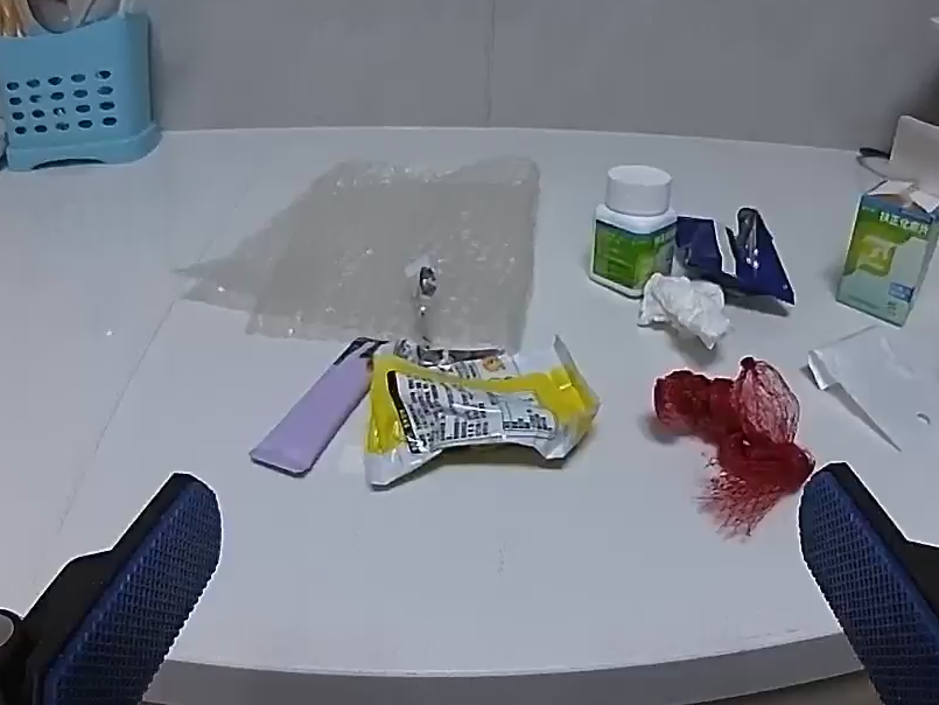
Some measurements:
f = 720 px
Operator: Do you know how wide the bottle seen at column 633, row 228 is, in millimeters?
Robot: About 45mm
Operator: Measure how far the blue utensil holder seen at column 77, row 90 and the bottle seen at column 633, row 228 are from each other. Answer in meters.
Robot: About 0.503m
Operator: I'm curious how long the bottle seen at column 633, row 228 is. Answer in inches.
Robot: About 3.0in
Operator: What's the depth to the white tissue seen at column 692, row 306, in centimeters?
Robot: About 36.8cm
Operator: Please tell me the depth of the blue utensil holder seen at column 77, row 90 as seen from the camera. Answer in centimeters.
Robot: About 54.8cm
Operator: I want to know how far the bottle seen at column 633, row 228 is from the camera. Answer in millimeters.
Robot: About 398mm
